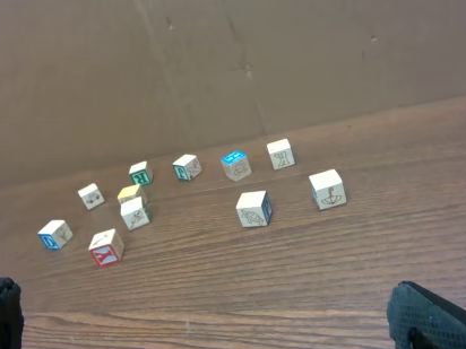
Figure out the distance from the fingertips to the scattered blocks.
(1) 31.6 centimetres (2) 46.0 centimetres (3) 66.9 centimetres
(1)
